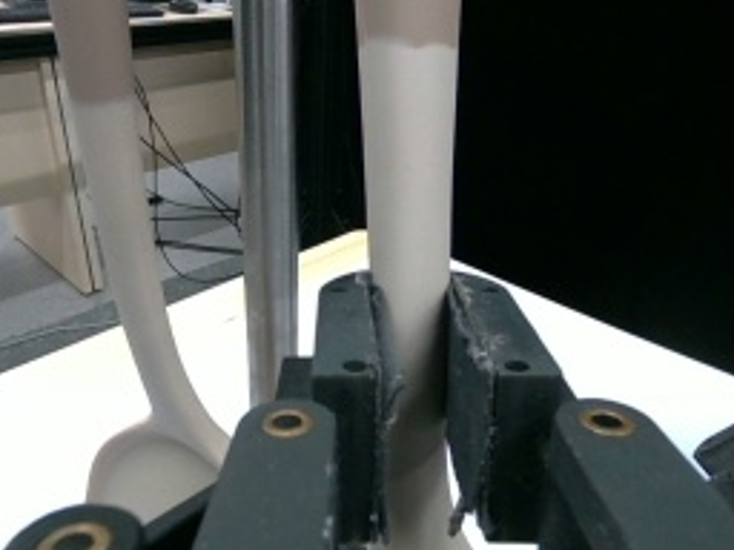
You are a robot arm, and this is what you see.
Query: What depth does the camera see pixel (686, 433) at?
Options: 0.446 meters | 0.129 meters | 0.240 meters
Result: 0.446 meters
Query: How much distance separates the camera from pixel (359, 247)?
Options: 1.159 meters | 0.407 meters | 0.687 meters
Result: 0.687 meters
Query: farther from camera: pixel (729, 322) or pixel (84, 531)?
Options: pixel (84, 531) | pixel (729, 322)
Result: pixel (729, 322)
Query: how far away is pixel (417, 179) from the camera in this shot
Options: 0.049 meters | 0.091 meters
Result: 0.091 meters
Query: Depth estimate for pixel (27, 264), please.
Options: 1.664 meters | 0.348 meters | 0.761 meters | 3.638 meters
Result: 1.664 meters
Query: In this picture, how far from the camera is pixel (546, 379)?
Options: 0.075 meters | 0.053 meters
Result: 0.075 meters
Query: How far is pixel (729, 322) from pixel (546, 379)?
Options: 2.321 meters | 1.135 meters
Result: 1.135 meters
